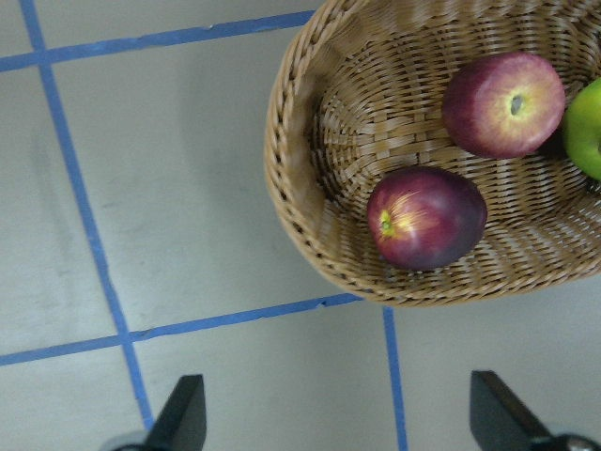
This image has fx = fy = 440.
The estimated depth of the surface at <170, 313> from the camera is 38.4 centimeters.
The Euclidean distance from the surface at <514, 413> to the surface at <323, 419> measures 34.2 centimeters.
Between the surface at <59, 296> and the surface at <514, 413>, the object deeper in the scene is the surface at <59, 296>.
